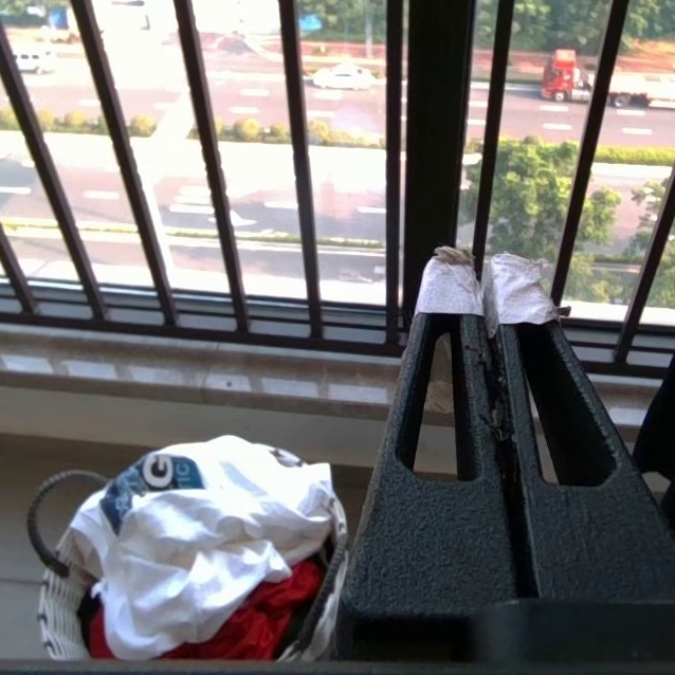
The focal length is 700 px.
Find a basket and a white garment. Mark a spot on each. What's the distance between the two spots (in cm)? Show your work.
Basket: at (68, 583), depth ≈ 91.0 cm
White garment: at (214, 537), depth ≈ 83.4 cm
Difference in the image plane ≈ 23.4 cm
Depth difference = 91.0 − 83.4 = 7.6 cm
Total distance = √(difference in the image plane² + depth difference²) = √(23.4² + 7.6²) = 24.6 cm
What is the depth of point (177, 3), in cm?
83.9
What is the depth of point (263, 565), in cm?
85.0
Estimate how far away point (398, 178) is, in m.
1.012
